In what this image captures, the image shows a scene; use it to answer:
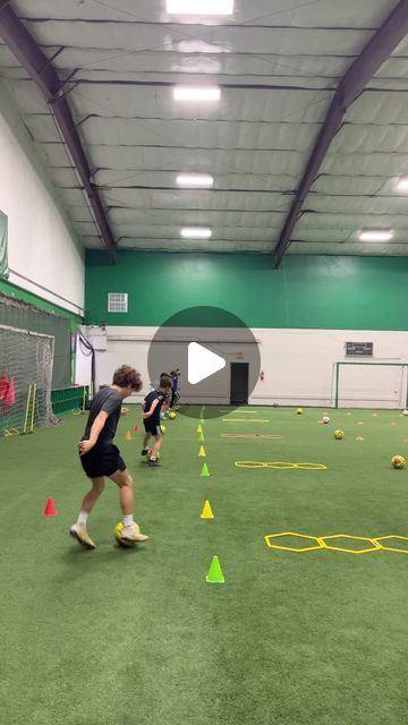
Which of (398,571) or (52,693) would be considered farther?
(398,571)

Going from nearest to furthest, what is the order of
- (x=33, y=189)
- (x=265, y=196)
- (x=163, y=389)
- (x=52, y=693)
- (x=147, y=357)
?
(x=52, y=693) < (x=163, y=389) < (x=33, y=189) < (x=265, y=196) < (x=147, y=357)

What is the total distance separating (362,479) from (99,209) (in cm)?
1517

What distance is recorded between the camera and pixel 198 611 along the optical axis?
3.41 metres

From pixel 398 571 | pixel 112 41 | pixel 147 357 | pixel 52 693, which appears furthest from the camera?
pixel 147 357

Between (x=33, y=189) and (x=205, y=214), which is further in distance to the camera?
(x=205, y=214)

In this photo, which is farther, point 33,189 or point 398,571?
point 33,189

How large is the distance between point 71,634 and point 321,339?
21664mm

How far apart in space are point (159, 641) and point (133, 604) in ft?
1.74

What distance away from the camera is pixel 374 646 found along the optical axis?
9.89 feet

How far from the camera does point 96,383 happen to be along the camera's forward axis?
75.9ft

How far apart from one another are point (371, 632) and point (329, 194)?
17485mm

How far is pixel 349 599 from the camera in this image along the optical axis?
11.9 ft

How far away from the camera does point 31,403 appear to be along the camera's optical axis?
13.6 metres

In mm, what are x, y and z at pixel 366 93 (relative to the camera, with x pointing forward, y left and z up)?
(13125, -4216, 6977)

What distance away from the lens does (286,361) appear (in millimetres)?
23625

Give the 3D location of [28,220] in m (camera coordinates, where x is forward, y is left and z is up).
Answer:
(15.07, 5.21, 4.23)

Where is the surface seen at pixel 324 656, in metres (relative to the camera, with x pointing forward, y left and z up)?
(2.89, -0.69, -1.68)

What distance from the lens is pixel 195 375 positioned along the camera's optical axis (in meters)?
24.1

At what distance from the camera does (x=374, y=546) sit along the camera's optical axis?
188 inches

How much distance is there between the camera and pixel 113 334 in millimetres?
23344

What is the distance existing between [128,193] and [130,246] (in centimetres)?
454

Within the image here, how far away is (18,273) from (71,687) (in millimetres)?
12939
